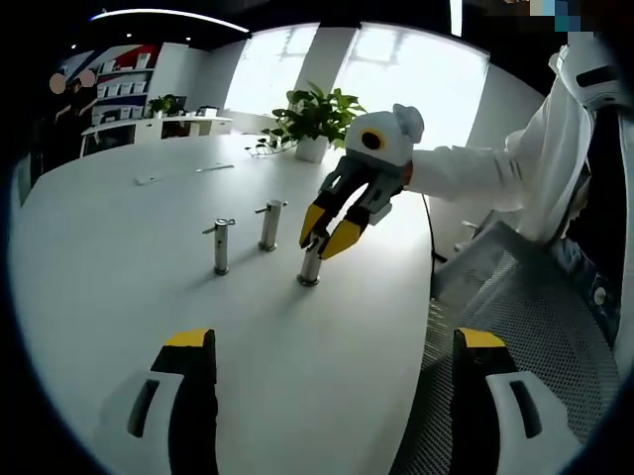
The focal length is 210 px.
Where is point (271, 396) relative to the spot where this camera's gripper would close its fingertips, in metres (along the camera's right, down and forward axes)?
(-0.047, 0.057, 0.007)

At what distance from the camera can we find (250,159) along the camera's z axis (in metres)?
0.64

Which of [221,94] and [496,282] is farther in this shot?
[221,94]

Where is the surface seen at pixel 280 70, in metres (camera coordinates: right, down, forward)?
(-0.811, -2.811, 2.534)

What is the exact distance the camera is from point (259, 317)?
18.2 cm

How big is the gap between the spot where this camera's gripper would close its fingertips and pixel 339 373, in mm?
69

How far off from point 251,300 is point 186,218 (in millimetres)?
186

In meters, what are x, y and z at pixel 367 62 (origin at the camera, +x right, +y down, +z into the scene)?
(0.478, -2.337, 1.972)

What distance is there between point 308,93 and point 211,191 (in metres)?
0.63

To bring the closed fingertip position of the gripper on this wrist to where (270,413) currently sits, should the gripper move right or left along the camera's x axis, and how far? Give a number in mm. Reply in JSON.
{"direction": "left", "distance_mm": 46}

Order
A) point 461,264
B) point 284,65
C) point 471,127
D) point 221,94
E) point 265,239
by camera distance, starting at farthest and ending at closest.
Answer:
point 221,94
point 284,65
point 471,127
point 461,264
point 265,239

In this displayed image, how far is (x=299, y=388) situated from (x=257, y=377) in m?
0.03

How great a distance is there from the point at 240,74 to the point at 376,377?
4663 millimetres

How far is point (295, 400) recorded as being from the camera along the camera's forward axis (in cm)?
12.5

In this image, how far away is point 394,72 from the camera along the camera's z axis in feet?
6.22

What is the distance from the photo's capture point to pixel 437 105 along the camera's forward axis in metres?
1.85

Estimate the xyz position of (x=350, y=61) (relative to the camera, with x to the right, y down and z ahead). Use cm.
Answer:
(26.7, -242.2, 204.8)

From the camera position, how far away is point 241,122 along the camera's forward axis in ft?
10.26

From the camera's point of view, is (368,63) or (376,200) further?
(368,63)

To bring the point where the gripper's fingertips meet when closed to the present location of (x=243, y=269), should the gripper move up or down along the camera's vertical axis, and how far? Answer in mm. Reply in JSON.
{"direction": "up", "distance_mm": 27}

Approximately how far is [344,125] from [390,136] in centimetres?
71.3

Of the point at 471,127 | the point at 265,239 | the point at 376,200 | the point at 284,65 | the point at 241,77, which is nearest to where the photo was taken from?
the point at 376,200

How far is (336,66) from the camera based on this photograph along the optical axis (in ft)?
6.82

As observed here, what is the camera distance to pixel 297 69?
242.4cm

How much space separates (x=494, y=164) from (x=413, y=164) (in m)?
0.15

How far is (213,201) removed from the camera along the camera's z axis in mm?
335

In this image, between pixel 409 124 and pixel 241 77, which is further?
pixel 241 77
